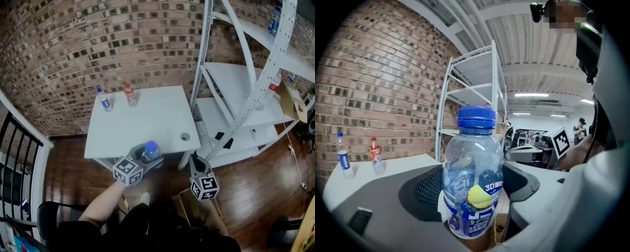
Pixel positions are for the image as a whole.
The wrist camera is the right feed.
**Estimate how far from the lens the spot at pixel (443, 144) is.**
88 centimeters

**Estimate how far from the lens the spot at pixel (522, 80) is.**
221 centimeters

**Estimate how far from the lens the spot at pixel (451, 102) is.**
97 centimeters

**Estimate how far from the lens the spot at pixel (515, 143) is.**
299 centimeters

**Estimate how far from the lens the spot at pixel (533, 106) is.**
363 centimeters

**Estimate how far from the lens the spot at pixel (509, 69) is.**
172 centimeters

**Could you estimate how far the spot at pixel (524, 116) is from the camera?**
499 centimeters

